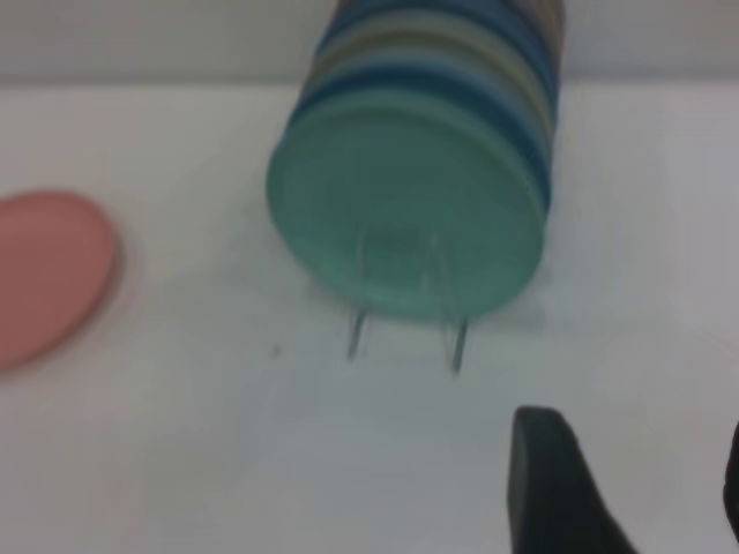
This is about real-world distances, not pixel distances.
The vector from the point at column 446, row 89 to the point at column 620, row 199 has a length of 250mm.
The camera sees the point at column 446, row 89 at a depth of 436mm.
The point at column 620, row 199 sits 613mm from the camera.
